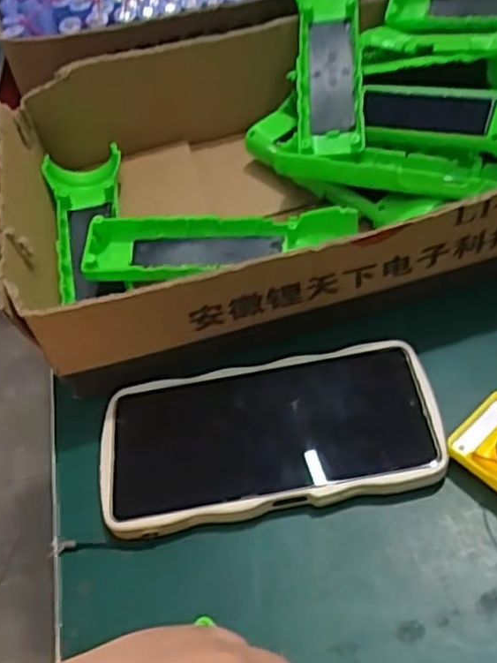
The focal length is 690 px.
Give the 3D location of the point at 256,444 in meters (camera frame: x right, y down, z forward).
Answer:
(0.004, 0.056, 0.352)

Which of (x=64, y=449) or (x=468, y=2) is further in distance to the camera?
(x=468, y=2)

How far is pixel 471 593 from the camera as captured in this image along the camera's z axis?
30.5cm

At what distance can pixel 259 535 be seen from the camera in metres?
0.34

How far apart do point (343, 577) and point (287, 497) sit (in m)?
0.04

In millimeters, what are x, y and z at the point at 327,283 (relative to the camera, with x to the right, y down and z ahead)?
(42, -26, 366)

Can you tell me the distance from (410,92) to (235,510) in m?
0.28

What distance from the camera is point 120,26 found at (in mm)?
529

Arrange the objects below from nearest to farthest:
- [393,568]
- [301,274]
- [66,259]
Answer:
[393,568], [301,274], [66,259]

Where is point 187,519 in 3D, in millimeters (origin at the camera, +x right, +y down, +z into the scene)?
(-28, 88, 336)

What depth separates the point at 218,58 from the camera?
485 millimetres

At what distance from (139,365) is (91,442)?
1.92 inches

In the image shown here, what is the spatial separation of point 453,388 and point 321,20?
0.27 m

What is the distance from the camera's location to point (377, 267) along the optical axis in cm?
36.4

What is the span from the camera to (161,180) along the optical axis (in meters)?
0.54

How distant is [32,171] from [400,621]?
354 mm

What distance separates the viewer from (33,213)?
0.43m

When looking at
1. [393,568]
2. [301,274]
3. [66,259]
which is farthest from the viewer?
[66,259]

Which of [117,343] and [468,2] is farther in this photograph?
[468,2]

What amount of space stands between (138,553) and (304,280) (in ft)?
0.51

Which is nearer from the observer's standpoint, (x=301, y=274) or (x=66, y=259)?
(x=301, y=274)

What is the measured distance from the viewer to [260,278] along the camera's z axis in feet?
1.15

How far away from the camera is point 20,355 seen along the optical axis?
1.42 metres
